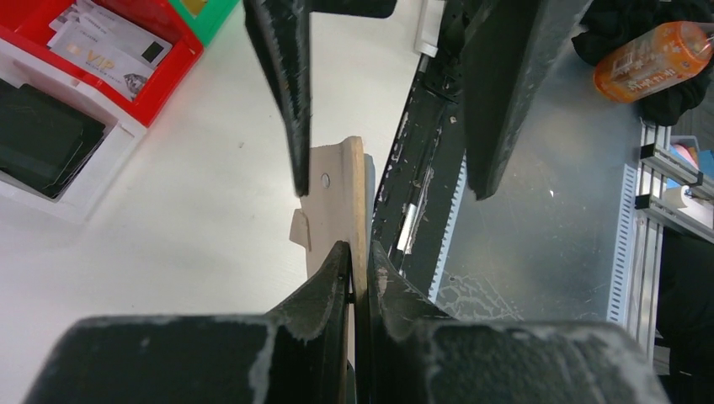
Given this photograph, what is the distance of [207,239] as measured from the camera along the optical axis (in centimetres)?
42.5

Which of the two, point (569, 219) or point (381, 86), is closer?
point (381, 86)

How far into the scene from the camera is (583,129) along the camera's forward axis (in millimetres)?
683

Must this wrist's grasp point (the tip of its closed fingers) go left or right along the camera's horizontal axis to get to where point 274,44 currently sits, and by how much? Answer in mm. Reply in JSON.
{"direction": "left", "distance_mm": 23}

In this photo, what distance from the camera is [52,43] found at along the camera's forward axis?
1.271 ft

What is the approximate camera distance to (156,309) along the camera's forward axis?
0.396m

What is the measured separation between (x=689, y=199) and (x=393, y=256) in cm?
67.2

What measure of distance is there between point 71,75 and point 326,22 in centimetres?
32.4

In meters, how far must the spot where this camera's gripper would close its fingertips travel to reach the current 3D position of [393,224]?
0.366

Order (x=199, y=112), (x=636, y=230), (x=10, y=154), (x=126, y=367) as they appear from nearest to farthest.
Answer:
(x=126, y=367)
(x=10, y=154)
(x=199, y=112)
(x=636, y=230)

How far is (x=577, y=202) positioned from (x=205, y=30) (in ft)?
2.106

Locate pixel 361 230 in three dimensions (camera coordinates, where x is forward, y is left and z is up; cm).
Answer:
(10.9, 0.0, -0.8)

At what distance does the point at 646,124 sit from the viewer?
2.465 feet

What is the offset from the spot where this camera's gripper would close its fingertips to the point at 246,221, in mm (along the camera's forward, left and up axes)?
(294, 140, -4)

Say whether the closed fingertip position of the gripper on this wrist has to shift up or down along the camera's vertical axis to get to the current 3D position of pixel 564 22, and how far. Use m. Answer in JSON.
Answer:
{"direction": "up", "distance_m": 0.072}

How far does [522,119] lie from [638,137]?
2.649 ft

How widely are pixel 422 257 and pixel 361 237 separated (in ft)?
1.386

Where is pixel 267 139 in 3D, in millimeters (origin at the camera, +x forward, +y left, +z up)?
(469, 123, 82)

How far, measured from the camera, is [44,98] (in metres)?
0.377

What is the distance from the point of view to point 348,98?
1.705 feet

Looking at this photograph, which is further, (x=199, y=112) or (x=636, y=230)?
(x=636, y=230)

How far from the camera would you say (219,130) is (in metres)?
0.450

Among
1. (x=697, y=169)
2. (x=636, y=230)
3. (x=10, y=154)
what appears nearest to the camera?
(x=10, y=154)

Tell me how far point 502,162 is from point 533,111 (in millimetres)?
595

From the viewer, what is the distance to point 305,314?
7.7 cm

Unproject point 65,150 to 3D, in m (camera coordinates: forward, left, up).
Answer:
(0.373, 0.308, 0.055)

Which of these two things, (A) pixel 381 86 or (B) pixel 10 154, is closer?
(B) pixel 10 154
